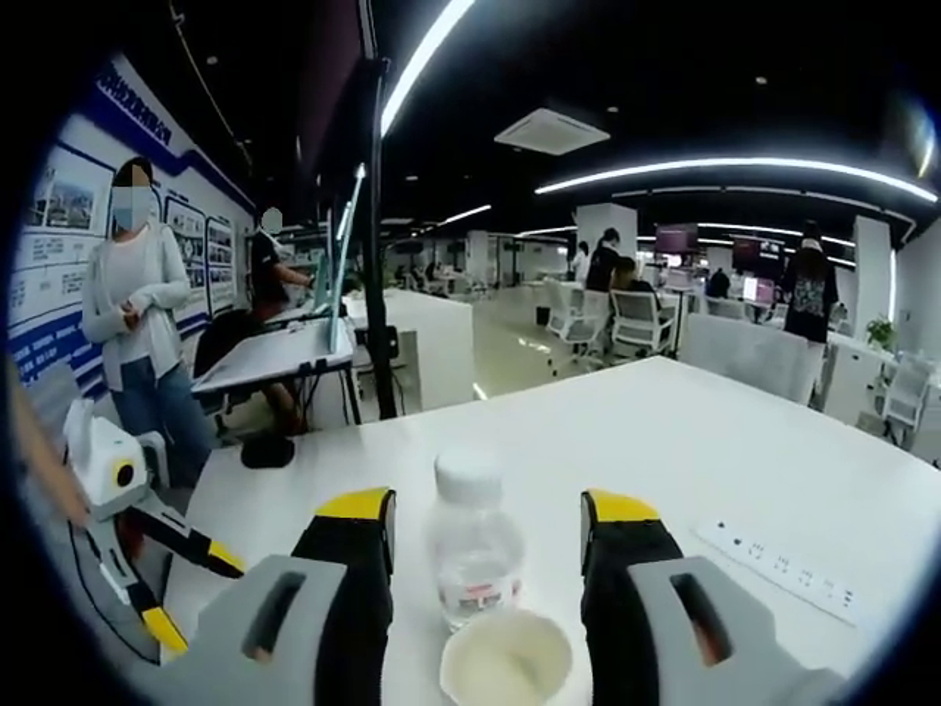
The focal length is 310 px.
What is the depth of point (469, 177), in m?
4.467
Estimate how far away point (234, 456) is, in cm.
36.9
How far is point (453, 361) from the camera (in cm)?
208.3
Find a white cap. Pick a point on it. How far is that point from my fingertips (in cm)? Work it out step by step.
Where the fingertips would meet: pixel (511, 484), depth ≈ 12.8 cm
White cap: pixel (468, 481), depth ≈ 12.8 cm
Forward = object depth − fingertip depth = 12.8 − 12.8 = 0.0 cm
Right of the fingertips ≈ -1.9 cm
Down from the fingertips ≈ -0.1 cm
Distance = √(forward² + right² + down²) = √(0.0² + (-1.9)² + (-0.1)²) = 1.9 cm
